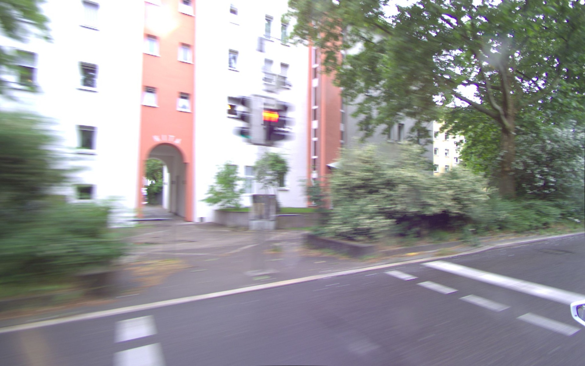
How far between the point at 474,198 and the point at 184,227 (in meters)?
11.3

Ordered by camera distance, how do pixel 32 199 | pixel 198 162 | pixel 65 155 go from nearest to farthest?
1. pixel 65 155
2. pixel 32 199
3. pixel 198 162

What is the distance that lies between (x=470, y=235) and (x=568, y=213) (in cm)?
760

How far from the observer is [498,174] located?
39.0 ft

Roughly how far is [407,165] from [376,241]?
2.03m

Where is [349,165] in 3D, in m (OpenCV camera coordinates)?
(1.42, -0.49, 7.69)

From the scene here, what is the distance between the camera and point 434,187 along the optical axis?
793 centimetres

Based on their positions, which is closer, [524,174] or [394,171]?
[394,171]

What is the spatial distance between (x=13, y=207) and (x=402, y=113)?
9190 millimetres

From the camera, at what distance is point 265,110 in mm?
5173

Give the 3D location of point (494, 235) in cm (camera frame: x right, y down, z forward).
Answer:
(575, 140, 865)

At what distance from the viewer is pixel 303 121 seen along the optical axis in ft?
65.4

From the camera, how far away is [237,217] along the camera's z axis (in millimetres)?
14085

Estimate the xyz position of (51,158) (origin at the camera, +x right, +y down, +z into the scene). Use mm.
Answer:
(-3169, -333, 3914)

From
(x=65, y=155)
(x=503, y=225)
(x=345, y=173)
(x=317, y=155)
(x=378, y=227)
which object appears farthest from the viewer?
(x=317, y=155)

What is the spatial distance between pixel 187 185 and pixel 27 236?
1351 centimetres

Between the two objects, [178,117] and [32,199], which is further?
[178,117]

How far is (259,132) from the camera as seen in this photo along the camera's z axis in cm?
510

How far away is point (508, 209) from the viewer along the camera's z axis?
397 inches

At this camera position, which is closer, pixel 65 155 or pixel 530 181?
pixel 65 155

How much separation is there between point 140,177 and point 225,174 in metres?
4.54

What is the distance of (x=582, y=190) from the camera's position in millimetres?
12374

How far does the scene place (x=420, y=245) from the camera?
23.3ft
